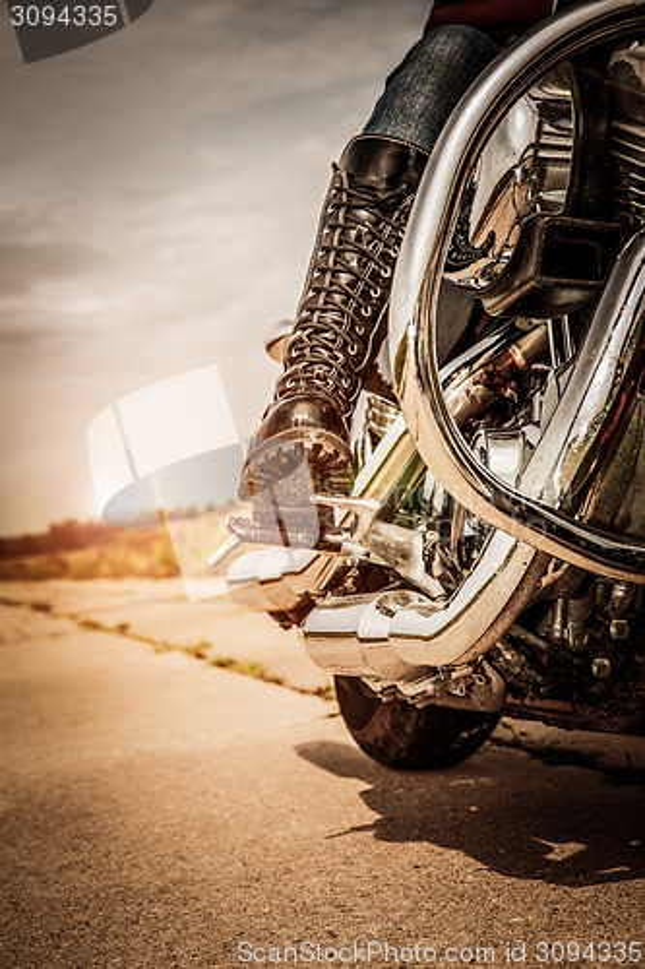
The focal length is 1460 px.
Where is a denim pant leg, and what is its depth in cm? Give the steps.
Pixel: (430, 84)
Edge pixels: (384, 136), (477, 31)
Size in pixels = √((477 - 384)² + (136 - 31)²) = 140 px
Physical size ≈ 21.9 cm
Depth = focal length · physical size / size in pixels = 1460 · 21.9 / 140 = 228.4 cm
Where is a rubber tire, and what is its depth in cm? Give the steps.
Pixel: (409, 729)
Edge pixels: (341, 712), (481, 745)
Size in pixels = √((481 - 341)² + (745 - 712)²) = 144 px
Physical size ≈ 26.1 cm
Depth = focal length · physical size / size in pixels = 1460 · 26.1 / 144 = 264.6 cm
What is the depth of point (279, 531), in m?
2.193
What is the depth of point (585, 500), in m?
1.853
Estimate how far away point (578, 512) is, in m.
1.852
